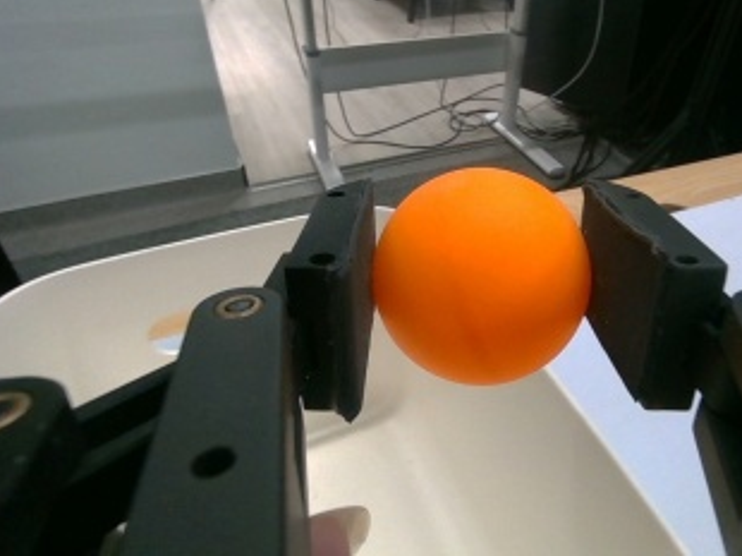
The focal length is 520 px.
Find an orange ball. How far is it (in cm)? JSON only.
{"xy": [482, 262], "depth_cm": 9.6}
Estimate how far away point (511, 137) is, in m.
2.153
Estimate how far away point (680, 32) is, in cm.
163.3
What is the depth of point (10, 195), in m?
1.525
